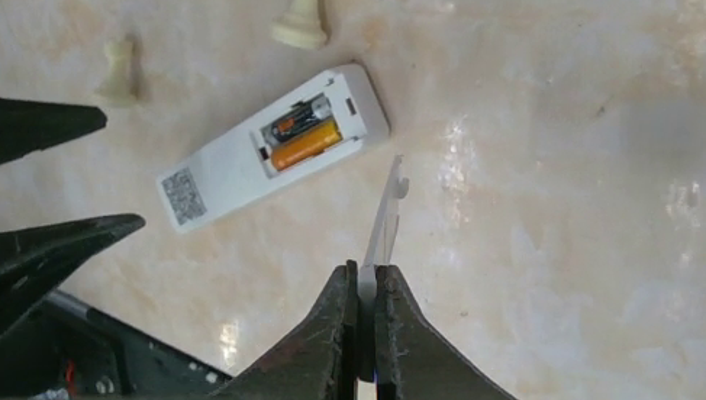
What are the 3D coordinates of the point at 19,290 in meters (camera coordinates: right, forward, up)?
(-0.134, 0.259, -0.036)

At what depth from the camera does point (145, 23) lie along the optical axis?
1.143ft

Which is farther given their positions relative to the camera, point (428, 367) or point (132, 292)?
point (132, 292)

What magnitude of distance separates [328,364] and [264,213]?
24.7 cm

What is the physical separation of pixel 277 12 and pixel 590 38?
144 millimetres

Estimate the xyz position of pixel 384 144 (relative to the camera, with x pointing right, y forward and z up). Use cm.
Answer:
(1.4, 26.9, 2.4)

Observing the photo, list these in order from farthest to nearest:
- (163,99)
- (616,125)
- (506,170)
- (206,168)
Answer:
(163,99), (206,168), (506,170), (616,125)

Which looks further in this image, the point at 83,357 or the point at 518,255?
the point at 83,357

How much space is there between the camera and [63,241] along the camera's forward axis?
0.245 metres

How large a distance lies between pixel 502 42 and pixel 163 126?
0.217m

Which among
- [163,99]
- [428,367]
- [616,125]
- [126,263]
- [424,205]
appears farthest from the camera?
[126,263]

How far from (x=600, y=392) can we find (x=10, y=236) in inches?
8.93

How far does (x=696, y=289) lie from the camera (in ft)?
0.667

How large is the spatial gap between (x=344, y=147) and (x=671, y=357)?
0.476 feet

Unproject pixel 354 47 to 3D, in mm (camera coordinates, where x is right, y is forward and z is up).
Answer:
(1, 264, 65)

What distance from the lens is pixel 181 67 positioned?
339 mm

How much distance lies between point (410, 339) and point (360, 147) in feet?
0.529

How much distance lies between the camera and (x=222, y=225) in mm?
356

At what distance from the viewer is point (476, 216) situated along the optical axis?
0.820ft

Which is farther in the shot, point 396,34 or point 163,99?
point 163,99

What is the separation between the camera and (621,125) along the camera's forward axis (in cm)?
20.4

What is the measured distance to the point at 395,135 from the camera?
26.4cm

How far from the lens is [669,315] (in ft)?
0.694
